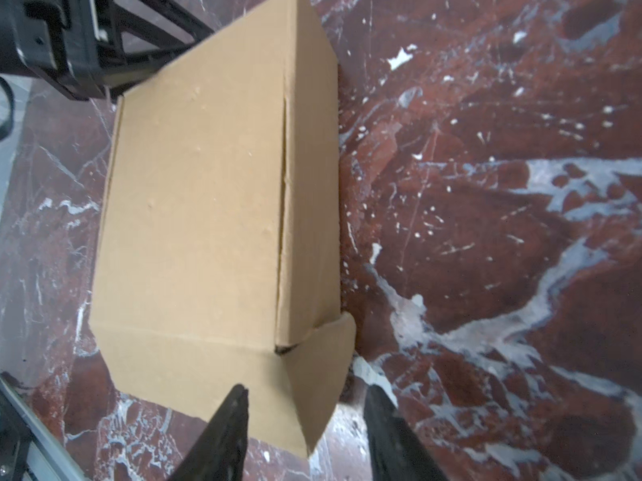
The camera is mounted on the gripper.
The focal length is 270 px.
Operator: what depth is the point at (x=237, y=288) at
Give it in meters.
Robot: roughly 0.113m
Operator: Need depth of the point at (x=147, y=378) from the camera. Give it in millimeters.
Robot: roughly 150mm
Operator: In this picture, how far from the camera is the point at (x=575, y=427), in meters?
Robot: roughly 0.101m
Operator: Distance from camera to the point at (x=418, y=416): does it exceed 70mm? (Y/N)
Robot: Y
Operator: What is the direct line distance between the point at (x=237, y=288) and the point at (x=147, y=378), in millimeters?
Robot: roughly 93mm
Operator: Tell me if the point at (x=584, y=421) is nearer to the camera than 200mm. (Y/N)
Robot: Y
